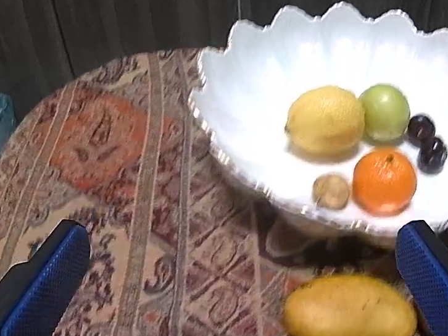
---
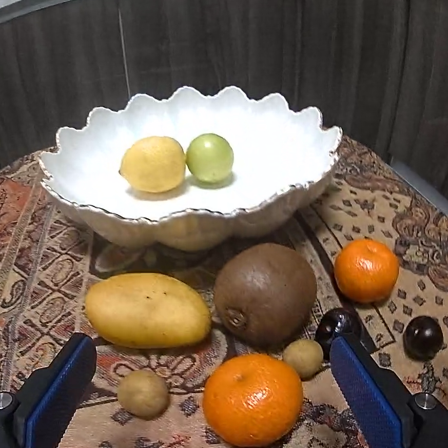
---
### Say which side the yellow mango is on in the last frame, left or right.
left

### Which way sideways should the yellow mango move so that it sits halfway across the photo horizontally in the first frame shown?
left

